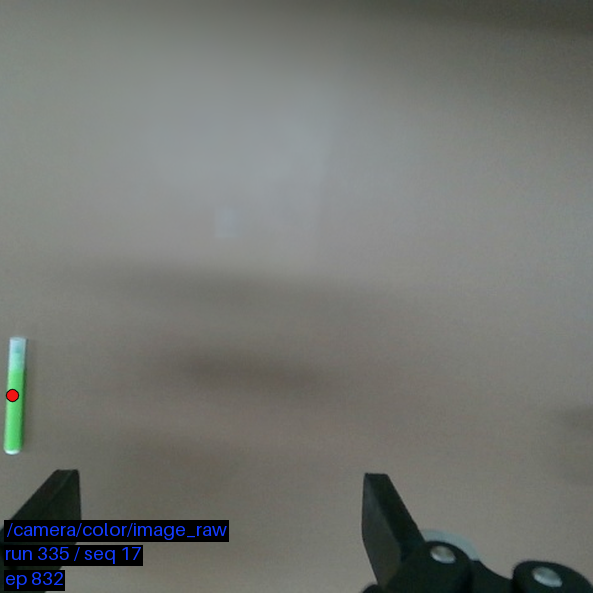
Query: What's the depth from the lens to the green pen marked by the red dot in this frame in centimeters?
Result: 51.8 cm
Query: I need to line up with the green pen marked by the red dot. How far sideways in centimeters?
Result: Left 25.2 cm
